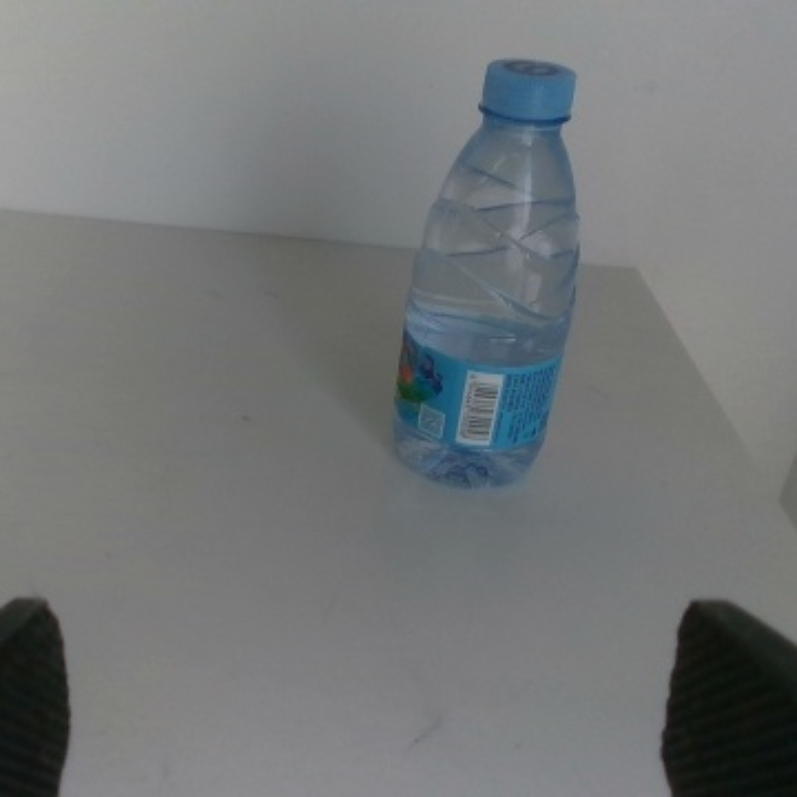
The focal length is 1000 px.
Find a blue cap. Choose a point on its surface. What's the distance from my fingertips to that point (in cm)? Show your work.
Where the fingertips would meet: pixel (376, 663), depth ≈ 11.9 cm
Blue cap: pixel (530, 87), depth ≈ 34.6 cm
Forward = object depth − fingertip depth = 34.6 − 11.9 = 22.7 cm
Right of the fingertips ≈ 6.6 cm
Down from the fingertips ≈ -13.8 cm
Straight-line distance = √(forward² + right² + down²) = √(22.7² + 6.6² + (-13.8)²) = 27.4 cm
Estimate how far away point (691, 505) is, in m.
0.427
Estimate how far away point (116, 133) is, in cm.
60.8
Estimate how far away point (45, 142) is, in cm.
61.2
